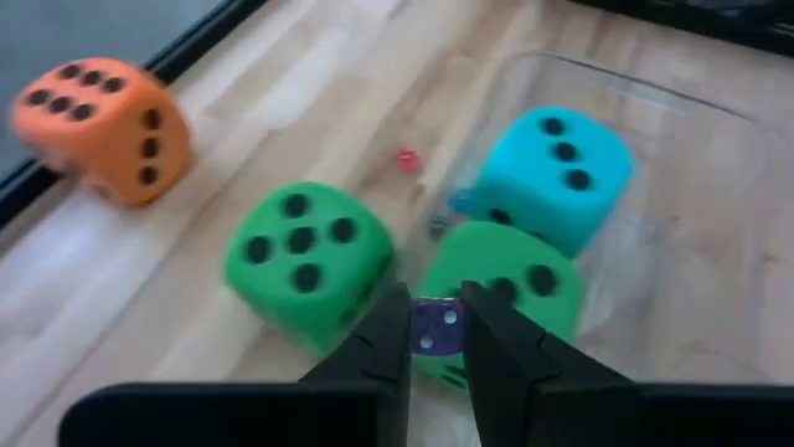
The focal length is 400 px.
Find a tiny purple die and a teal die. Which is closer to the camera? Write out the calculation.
Tiny purple die: at (437, 312), depth ≈ 9.7 cm
Teal die: at (558, 167), depth ≈ 23.8 cm
Compare the depths: 9.7 < 23.8
Answer: tiny purple die
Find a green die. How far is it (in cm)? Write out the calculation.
Location: (310, 256)
Opposite edges: (268, 317), (353, 198)
Size in pixels = √((353 − 268)² + (317 − 198)²) = 146 px
Actual size ≈ 8.0 cm
Depth = focal length × actual size ÷ size in pixels = 400 × 8.0 ÷ 146 = 21.9 cm
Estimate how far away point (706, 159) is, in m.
0.350
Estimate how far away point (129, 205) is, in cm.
32.1
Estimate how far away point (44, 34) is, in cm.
165.1
